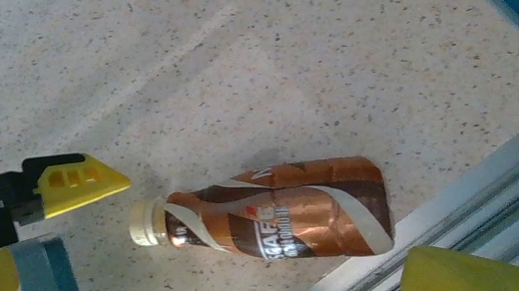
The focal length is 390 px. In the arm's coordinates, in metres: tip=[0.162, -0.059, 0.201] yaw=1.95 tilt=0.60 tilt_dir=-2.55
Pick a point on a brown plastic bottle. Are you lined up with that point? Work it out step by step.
Brown plastic bottle: at (280, 218)
Going straight down, the gripper lands at: (240, 211)
Error right in the picture ≈ 0.022 m
Error up in the picture ≈ -0.003 m
Picture right, in the arm's axes = (cos(yaw), sin(yaw)) = (cos(1.95), sin(1.95)) = (-0.370, 0.929)
Picture up, in the arm's axes = (-sin(yaw), cos(yaw)) = (-0.929, -0.370)
Move = error right × picture right + error up × picture up = 0.022 × (-0.370, 0.929) + (-0.003) × (-0.929, -0.370) = (-0.005, 0.022) m
New position = tip + move = (0.162, -0.059) + (-0.005, 0.022) = (0.157, -0.037) m
Distance to move = √((-0.005)² + 0.022²) = 0.023 m
Lined up (within 0.02 m)? 0.023 ≥ 0.02, so no
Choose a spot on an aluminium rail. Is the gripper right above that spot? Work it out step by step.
Aluminium rail: at (440, 208)
Going straight down, the gripper lands at: (240, 211)
Error right in the picture ≈ 0.134 m
Error up in the picture ≈ -0.004 m
Picture right, in the arm's axes = (cos(yaw), sin(yaw)) = (cos(1.95), sin(1.95)) = (-0.370, 0.929)
Picture up, in the arm's axes = (-sin(yaw), cos(yaw)) = (-0.929, -0.370)
Move = error right × picture right + error up × picture up = 0.134 × (-0.370, 0.929) + (-0.004) × (-0.929, -0.370) = (-0.046, 0.126) m
New position = tip + move = (0.162, -0.059) + (-0.046, 0.126) = (0.116, 0.067) m
Distance to move = √((-0.046)² + 0.126²) = 0.134 m
Lined up (within 0.02 m)? 0.134 ≥ 0.02, so no
